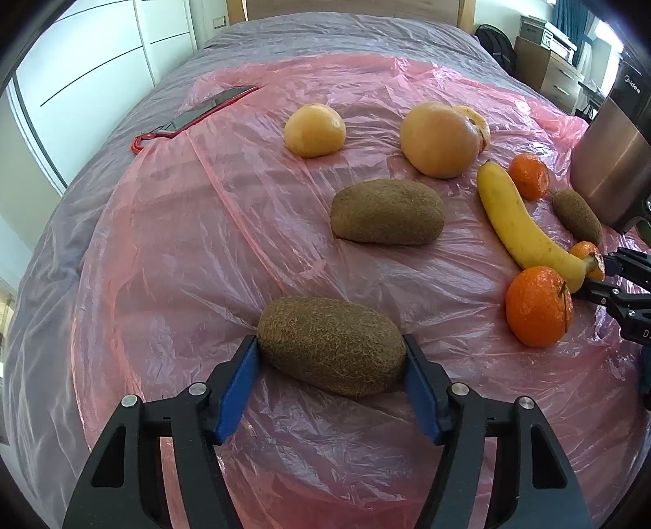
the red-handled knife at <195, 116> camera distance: 10 inches
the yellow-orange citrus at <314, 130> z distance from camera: 7 inches
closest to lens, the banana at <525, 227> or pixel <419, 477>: Pixel <419, 477>
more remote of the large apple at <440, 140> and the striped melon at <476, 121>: The striped melon
